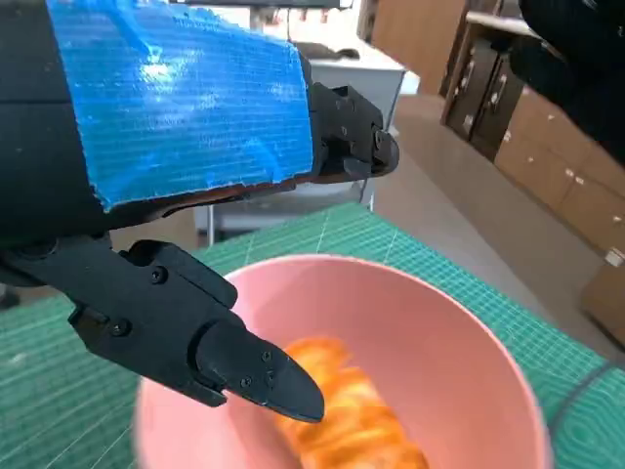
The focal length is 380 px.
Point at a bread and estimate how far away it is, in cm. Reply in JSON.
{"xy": [353, 422], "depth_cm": 20.7}
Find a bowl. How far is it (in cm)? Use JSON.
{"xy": [430, 332], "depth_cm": 25.3}
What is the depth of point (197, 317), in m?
0.086
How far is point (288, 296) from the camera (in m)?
0.267
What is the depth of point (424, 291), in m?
0.255
